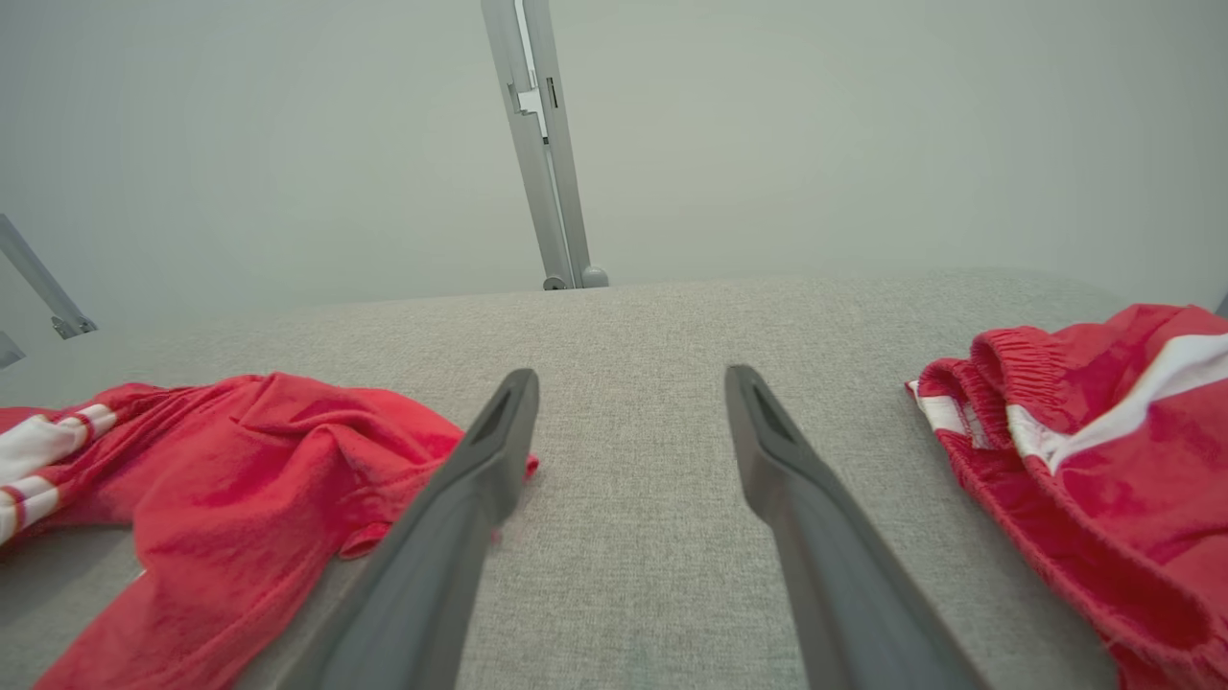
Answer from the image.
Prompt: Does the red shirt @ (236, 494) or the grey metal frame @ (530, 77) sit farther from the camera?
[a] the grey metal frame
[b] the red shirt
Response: a

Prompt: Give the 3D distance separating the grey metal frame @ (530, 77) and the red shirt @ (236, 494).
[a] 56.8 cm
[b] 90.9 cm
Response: a

